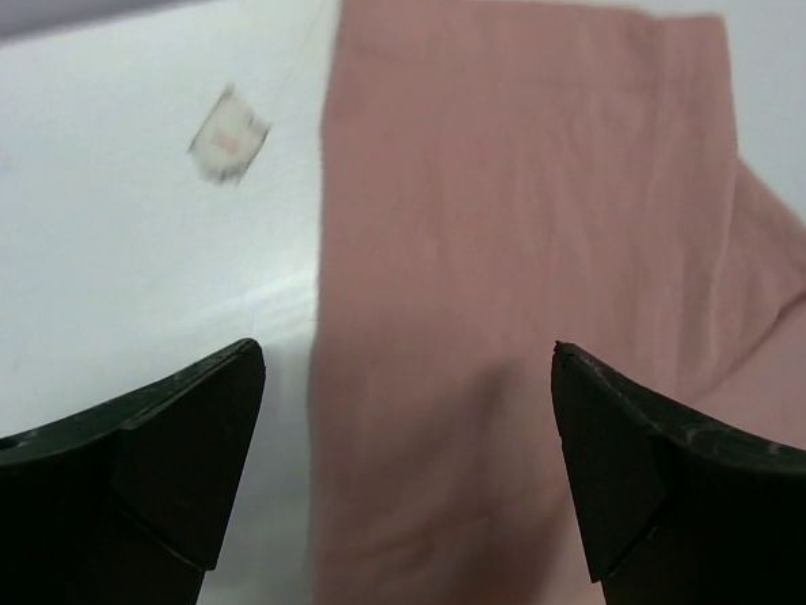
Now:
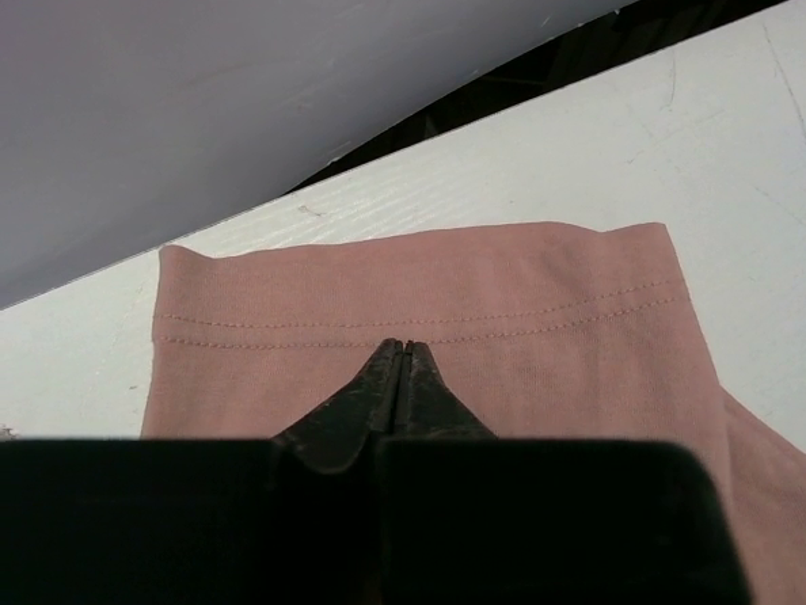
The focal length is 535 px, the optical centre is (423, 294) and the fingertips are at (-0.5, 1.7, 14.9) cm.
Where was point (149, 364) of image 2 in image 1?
[329, 54]
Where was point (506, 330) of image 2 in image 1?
[594, 82]
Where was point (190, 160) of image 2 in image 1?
out of view
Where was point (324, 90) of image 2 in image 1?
out of view
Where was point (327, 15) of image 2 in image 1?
out of view
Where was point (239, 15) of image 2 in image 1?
out of view
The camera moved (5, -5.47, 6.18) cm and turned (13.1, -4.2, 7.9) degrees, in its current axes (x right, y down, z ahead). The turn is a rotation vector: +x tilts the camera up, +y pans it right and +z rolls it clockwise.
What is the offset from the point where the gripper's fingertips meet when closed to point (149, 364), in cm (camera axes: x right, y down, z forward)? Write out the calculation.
Match in image 1: (329, 54)
Lens distortion: small
Without the rotation = (329, 54) rotated by (-13.1, 4.2, -7.9) degrees = (353, 202)
Parallax in x = 353 - 149 = 204 px
Pixels from centre = 353 - 423 = -70 px
Depth = (focal length * move right - pixels from centre * move ahead) / parallax = (535 * 5 - (-70) * 6.18) / 204 = (2675 - (-432.6)) / 204 = 3107.6 / 204 = 15.2 cm
Right of the camera = (x - centre x) * depth / focal length = (149 - 423) * 15.2 / 535 = -7.8 cm
Down from the camera = (y - centre y) * depth / focal length = (364 - 294) * 15.2 / 535 = 2.0 cm
From the fingertips = (right, down, depth) - fingertips = (-7.8, 2.0, 15.2) - (-0.5, 1.7, 14.9) = (-7.3, 0.3, 0.3) cm
Between the fingers? no
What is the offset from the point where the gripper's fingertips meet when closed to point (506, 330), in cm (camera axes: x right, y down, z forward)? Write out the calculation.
Match in image 1: (594, 82)
Lens distortion: small
Without the rotation = (594, 82) rotated by (-13.1, 4.2, -7.9) degrees = (604, 188)
Parallax in y = 188 - 330 = -142 px
Pixels from centre = 188 - 294 = -106 px
Depth = (focal length * move down - pixels from centre * move ahead) / parallax = (535 * (-5.47) - (-106) * 6.18) / (-142) = (-2926.45 - (-655.08)) / (-142) = -2271.37 / (-142) = 16.0 cm
Right of the camera = (x - centre x) * depth / focal length = (506 - 423) * 16.0 / 535 = 2.5 cm
Down from the camera = (y - centre y) * depth / focal length = (330 - 294) * 16.0 / 535 = 1.1 cm
From the fingertips = (right, down, depth) - fingertips = (2.5, 1.1, 16.0) - (-0.5, 1.7, 14.9) = (3.0, -0.6, 1.1) cm
Between the fingers? maybe
